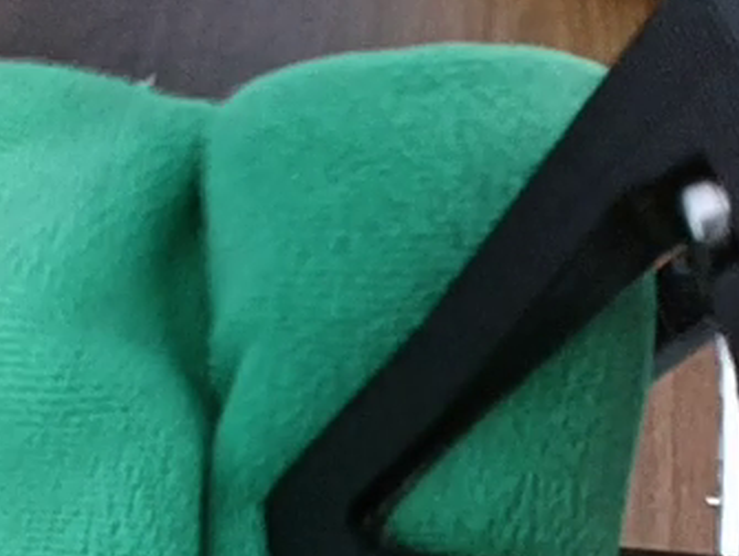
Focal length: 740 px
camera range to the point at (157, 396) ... 8.6 cm
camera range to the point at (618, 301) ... 7.5 cm
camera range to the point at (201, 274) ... 9.8 cm
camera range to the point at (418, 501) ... 7.5 cm
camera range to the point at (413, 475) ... 7.4 cm
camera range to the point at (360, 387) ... 7.7 cm
